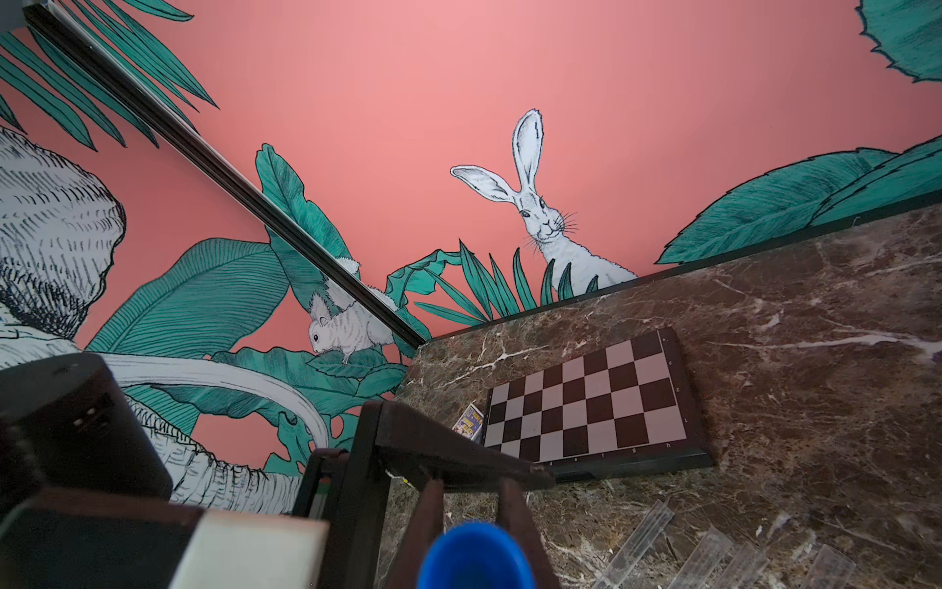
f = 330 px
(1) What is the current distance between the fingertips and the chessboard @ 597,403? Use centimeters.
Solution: 34 cm.
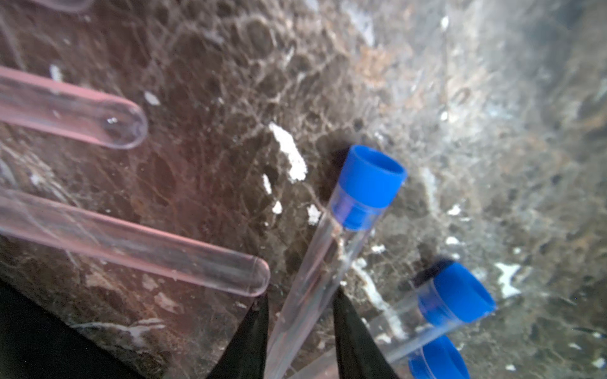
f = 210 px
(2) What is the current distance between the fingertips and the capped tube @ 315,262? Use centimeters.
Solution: 3 cm.
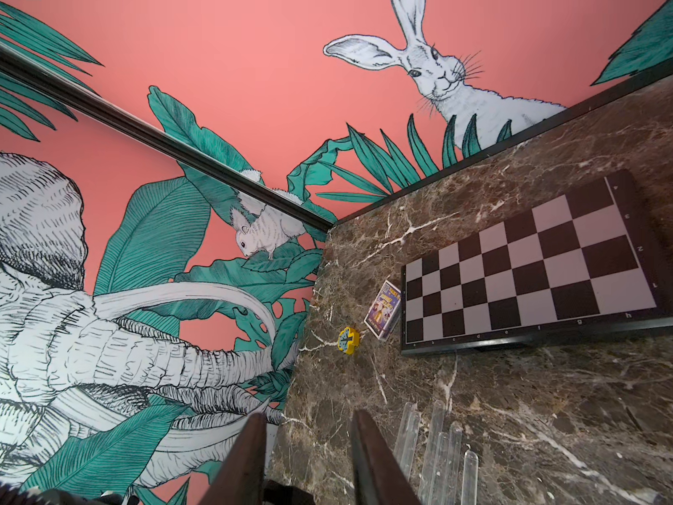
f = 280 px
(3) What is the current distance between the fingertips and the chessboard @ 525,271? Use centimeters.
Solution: 33 cm.
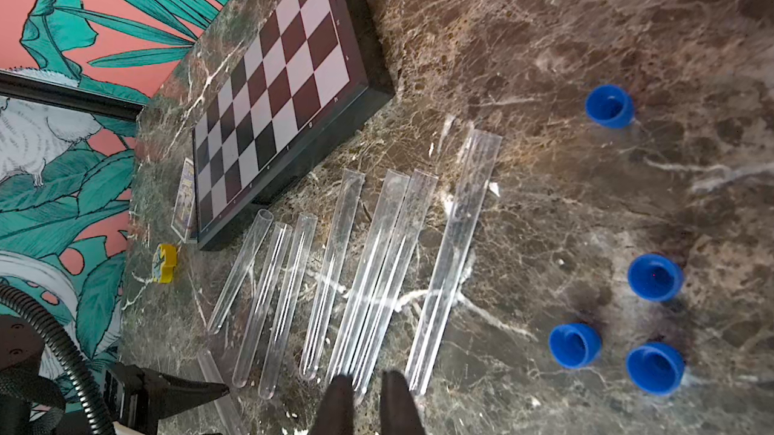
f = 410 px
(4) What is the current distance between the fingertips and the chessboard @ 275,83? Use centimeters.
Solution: 30 cm.
